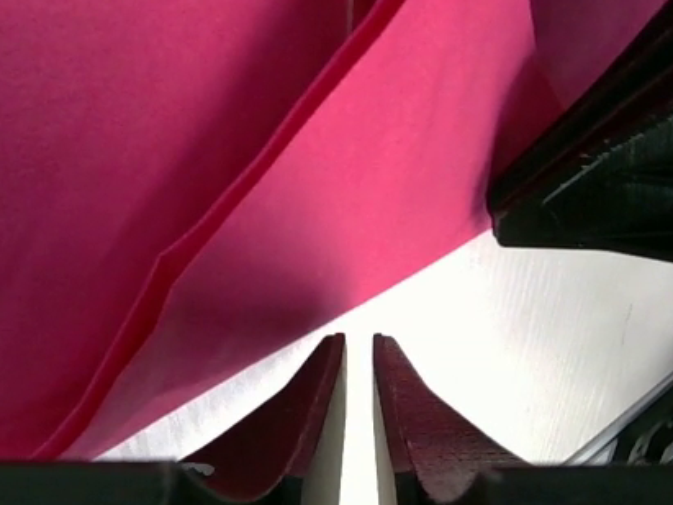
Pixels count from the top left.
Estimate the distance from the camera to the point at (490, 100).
16.0 centimetres
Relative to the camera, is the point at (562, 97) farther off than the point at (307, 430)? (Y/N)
Y
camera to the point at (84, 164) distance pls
11.0 centimetres
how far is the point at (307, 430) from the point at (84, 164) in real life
5.8 centimetres
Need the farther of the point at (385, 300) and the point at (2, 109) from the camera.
the point at (385, 300)
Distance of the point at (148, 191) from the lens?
11.9 centimetres
